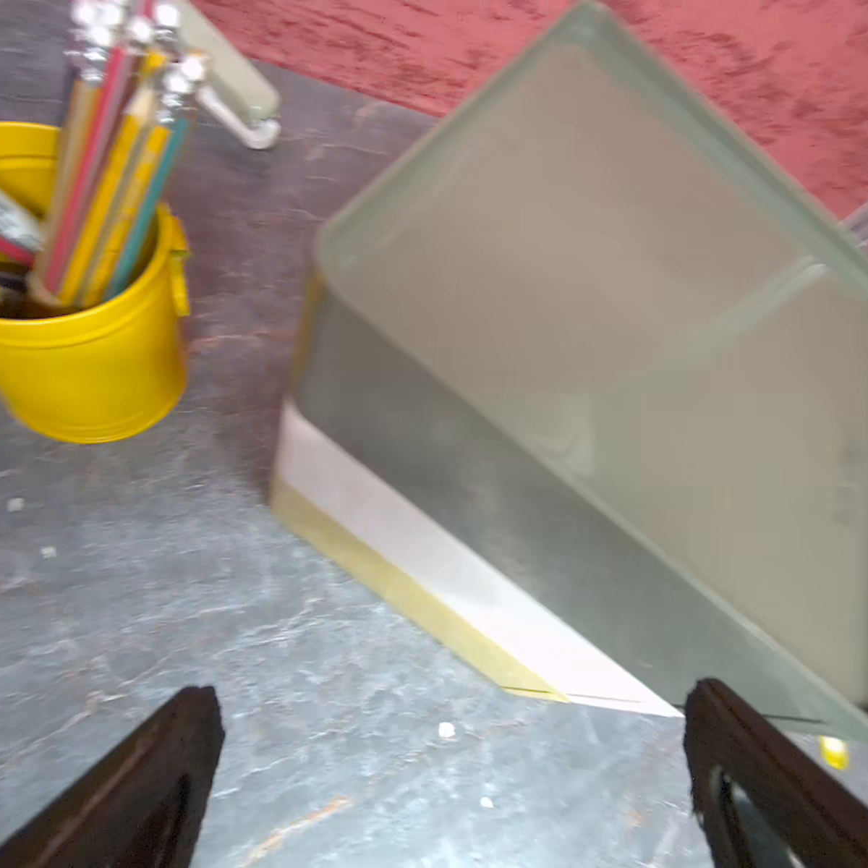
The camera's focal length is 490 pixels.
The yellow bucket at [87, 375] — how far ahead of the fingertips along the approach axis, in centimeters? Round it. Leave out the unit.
14
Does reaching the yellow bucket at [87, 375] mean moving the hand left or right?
left
